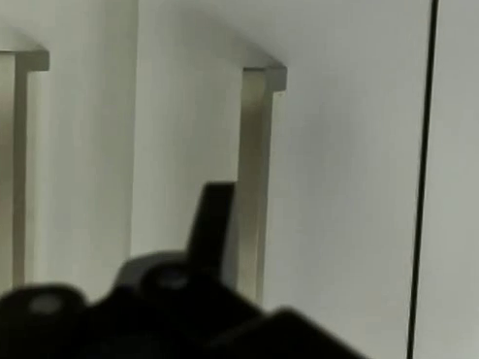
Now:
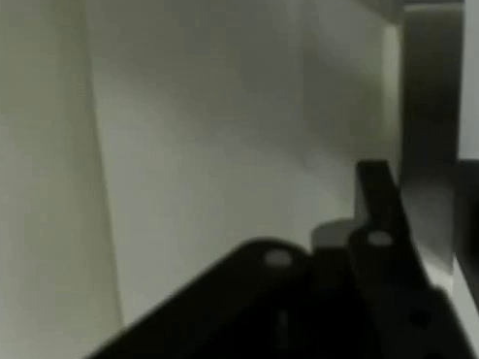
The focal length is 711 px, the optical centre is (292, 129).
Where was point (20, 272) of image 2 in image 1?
[93, 217]
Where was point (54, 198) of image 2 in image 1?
[117, 176]
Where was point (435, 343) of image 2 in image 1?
on the gripper
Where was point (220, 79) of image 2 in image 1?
[193, 111]
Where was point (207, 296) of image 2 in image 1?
on the gripper
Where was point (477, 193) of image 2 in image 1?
on the gripper
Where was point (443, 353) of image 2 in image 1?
on the gripper
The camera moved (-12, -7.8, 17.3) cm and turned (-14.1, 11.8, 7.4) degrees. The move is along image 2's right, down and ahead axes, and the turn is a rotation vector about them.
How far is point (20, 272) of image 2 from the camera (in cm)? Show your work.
In image 1: (93, 217)
Lens distortion: small
Corrected for the turn = (93, 217) rotated by (14.1, -11.8, -7.4) degrees = (-73, 78)
Parallax in y = 78 - 272 = -194 px
Pixels from centre = 78 - 129 = -51 px
Depth = (focal length · move down - pixels from centre · move ahead) / parallax = (711 · (-7.8) - (-51) · 17.3) / (-194) = (-5545.8 - (-882.3)) / (-194) = -4663.5 / (-194) = 24.0 cm
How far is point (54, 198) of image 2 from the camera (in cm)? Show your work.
In image 1: (117, 176)
Lens distortion: small
Corrected for the turn = (117, 176) rotated by (14.1, -11.8, -7.4) degrees = (-56, 31)
Parallax in y = 31 - 198 = -167 px
Pixels from centre = 31 - 129 = -98 px
Depth = (focal length · move down - pixels from centre · move ahead) / parallax = (711 · (-7.8) - (-98) · 17.3) / (-167) = (-5545.8 - (-1695.4)) / (-167) = -3850.4 / (-167) = 23.1 cm
